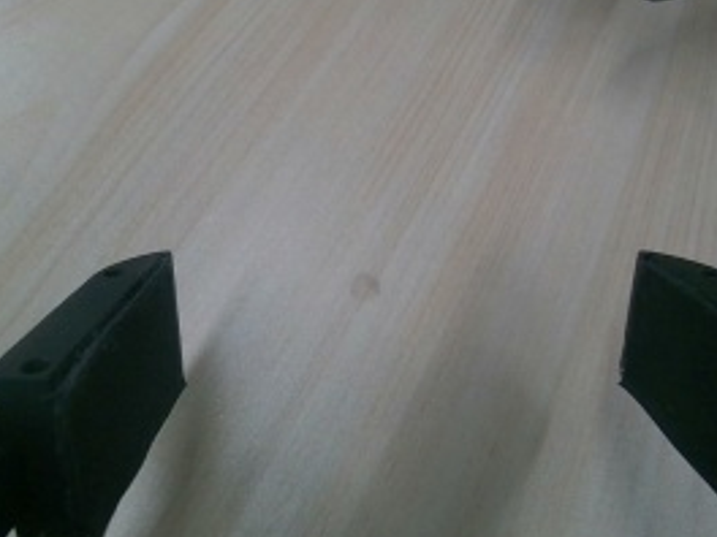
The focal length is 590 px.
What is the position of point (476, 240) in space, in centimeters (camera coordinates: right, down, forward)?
(2.7, -0.7, 13.4)

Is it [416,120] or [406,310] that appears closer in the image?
[406,310]

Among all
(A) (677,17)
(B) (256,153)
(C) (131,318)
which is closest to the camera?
(C) (131,318)

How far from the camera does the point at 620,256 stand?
5.36 inches

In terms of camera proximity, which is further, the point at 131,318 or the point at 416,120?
the point at 416,120

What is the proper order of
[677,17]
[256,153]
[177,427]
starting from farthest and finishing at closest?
1. [677,17]
2. [256,153]
3. [177,427]

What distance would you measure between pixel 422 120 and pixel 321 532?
96 millimetres

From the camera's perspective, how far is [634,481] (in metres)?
0.115

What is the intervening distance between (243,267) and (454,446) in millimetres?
56

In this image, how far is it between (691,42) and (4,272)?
0.188 meters

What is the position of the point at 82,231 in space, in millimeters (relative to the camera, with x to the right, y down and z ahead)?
(-59, -8, 125)

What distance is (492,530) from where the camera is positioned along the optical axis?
0.109 metres

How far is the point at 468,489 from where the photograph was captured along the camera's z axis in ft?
0.366

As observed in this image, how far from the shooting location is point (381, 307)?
0.409 ft

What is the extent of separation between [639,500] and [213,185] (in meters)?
0.108

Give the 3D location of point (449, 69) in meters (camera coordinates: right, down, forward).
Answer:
(0.024, -0.053, 0.155)

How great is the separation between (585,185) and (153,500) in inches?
4.59

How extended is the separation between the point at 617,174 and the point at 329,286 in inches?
3.05

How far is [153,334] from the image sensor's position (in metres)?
0.084

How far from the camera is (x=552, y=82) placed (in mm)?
157

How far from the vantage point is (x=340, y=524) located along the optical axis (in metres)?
0.107

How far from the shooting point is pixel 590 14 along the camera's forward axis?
169mm
